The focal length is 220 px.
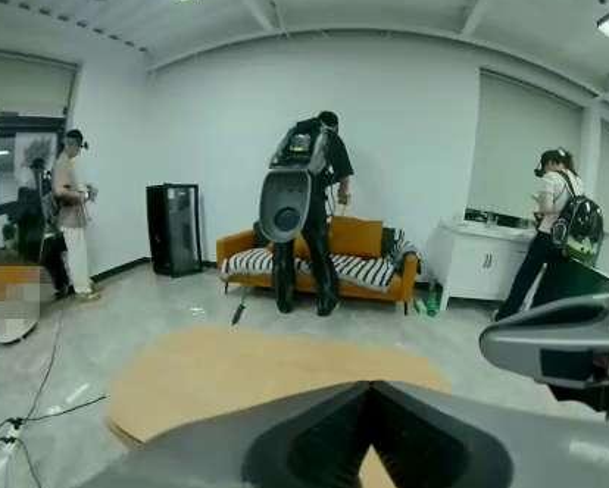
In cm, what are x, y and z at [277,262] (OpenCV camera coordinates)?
(-20.4, 13.5, 167.8)

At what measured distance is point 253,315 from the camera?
5.678 ft

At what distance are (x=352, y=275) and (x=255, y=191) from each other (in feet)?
4.796

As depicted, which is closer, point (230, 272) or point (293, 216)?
point (293, 216)

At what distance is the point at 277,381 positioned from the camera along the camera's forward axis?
54.5 centimetres

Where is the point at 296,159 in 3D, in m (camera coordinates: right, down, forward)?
(-0.065, -0.548, 1.440)

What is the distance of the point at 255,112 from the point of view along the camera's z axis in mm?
2270

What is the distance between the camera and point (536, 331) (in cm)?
7.8

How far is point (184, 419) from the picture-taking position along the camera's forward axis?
1.386 ft

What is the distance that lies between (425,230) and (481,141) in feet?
3.548

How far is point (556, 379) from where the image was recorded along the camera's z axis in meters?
0.056

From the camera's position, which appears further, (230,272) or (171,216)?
(171,216)

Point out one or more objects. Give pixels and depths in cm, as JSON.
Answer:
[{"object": "orange sofa", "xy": [358, 237], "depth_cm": 199.5}, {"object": "white cabinet", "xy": [475, 263], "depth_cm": 145.6}]

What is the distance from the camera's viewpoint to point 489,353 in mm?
100

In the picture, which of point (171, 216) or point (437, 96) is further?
point (171, 216)

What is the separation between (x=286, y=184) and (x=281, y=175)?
62 mm

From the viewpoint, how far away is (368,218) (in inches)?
84.17

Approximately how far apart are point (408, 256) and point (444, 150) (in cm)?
117.1
